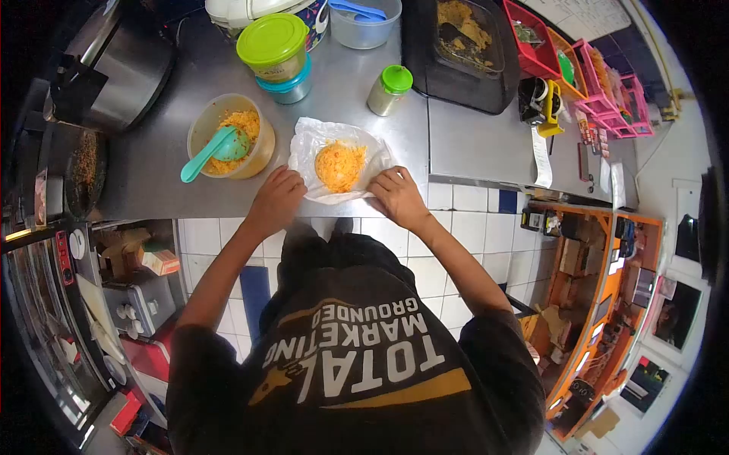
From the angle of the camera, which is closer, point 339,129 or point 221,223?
point 339,129

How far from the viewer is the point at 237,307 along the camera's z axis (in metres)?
1.25

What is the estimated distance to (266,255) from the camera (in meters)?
1.25

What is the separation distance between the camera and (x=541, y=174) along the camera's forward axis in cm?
54.5

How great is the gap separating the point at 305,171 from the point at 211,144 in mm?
211

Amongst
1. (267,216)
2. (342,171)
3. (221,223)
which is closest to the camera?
(267,216)

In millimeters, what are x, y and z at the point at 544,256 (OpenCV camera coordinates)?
(1411, 226, 1361)

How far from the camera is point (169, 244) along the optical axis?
1.00 m

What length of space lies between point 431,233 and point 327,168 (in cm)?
24.5

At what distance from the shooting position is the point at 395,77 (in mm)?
352

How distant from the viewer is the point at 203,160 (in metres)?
0.34

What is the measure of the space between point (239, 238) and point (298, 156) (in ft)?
0.70

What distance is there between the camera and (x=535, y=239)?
143.5 cm

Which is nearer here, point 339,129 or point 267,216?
point 267,216

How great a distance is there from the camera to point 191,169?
0.33 m

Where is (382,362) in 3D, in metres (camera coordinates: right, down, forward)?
(0.027, 0.157, 0.236)

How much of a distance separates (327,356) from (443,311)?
1.41 meters

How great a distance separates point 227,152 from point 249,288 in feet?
3.49

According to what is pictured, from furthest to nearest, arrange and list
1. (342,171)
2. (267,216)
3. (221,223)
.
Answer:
(221,223) > (342,171) > (267,216)

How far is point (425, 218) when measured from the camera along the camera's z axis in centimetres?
44.3

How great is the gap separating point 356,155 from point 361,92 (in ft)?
0.72

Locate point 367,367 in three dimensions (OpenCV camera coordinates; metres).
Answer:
(0.010, 0.159, 0.229)
